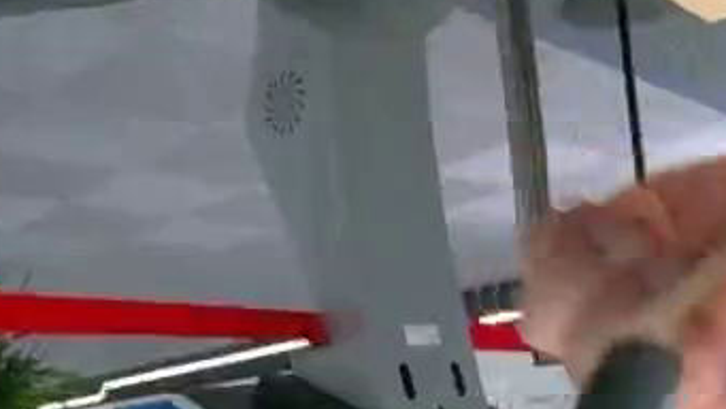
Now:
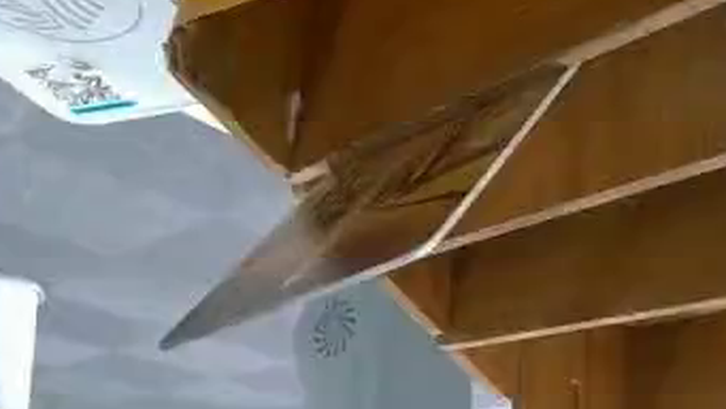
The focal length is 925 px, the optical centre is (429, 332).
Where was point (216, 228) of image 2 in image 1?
[144, 47]
